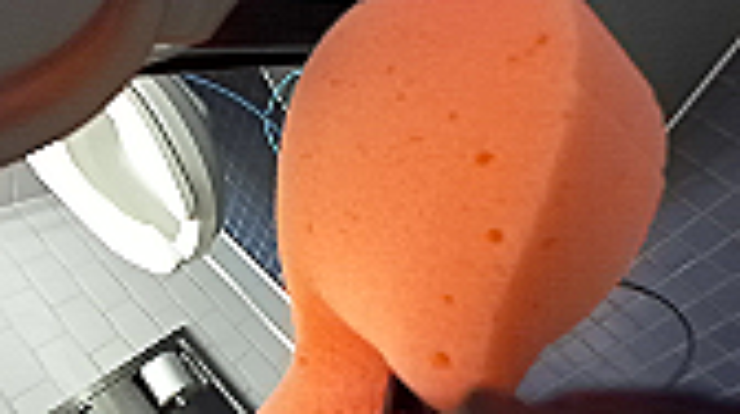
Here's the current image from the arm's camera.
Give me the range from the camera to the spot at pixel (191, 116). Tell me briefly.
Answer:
The camera is 629 mm from the spot at pixel (191, 116).
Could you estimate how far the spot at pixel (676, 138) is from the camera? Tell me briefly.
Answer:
I'd say 573 mm.
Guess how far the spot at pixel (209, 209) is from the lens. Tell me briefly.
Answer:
Around 675 mm.
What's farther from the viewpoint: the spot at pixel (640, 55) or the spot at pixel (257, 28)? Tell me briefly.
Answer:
It's the spot at pixel (640, 55).
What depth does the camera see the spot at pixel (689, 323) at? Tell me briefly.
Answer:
Roughly 655 mm.
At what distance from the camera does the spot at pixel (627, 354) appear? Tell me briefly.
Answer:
Around 730 mm.
